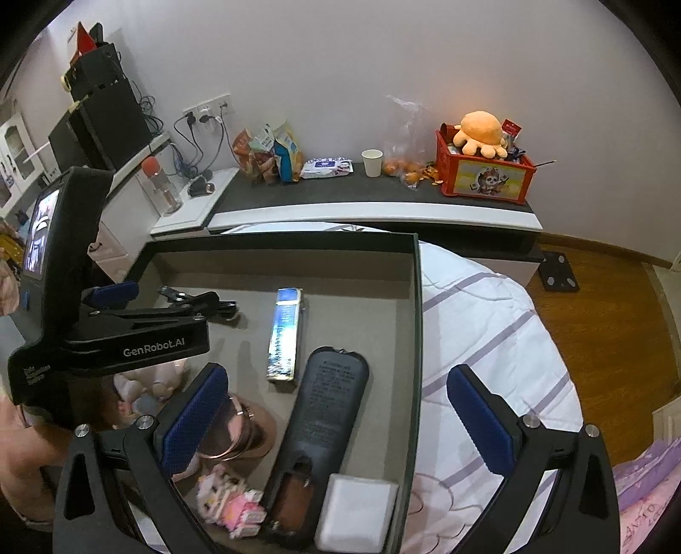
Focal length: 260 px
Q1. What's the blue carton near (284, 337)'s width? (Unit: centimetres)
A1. Close to 2.1 centimetres.

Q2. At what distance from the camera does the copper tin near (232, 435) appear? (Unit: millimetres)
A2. The depth is 113 millimetres.

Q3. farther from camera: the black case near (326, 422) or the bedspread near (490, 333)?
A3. Probably the bedspread.

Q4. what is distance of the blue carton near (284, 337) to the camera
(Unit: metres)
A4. I'd estimate 0.182 metres.

